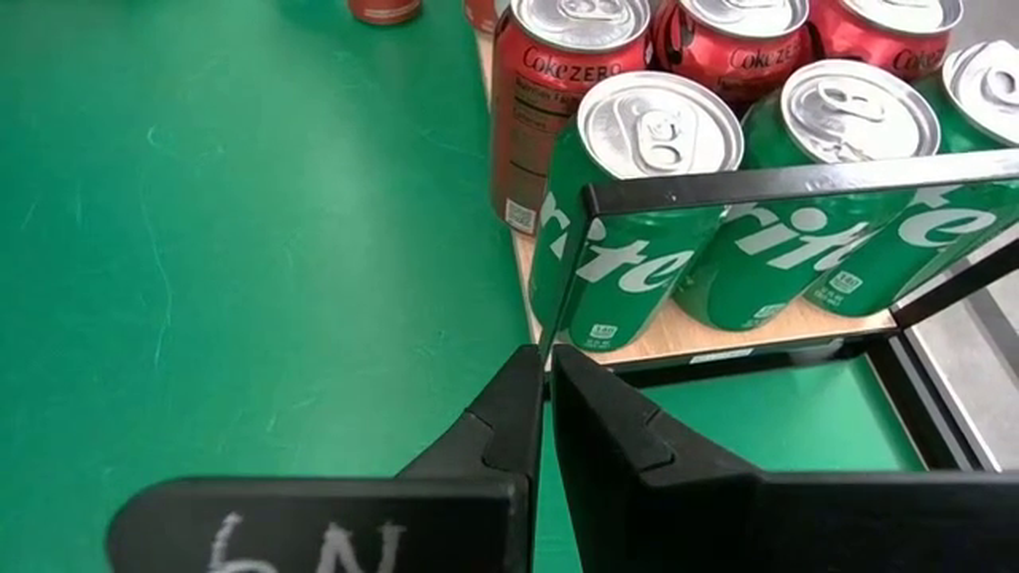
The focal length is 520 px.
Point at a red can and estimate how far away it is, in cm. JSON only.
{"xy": [726, 40], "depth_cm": 19.7}
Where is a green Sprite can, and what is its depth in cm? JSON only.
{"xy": [653, 128], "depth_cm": 16.7}
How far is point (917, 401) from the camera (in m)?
0.290
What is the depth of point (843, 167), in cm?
14.6
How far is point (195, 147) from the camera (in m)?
0.367
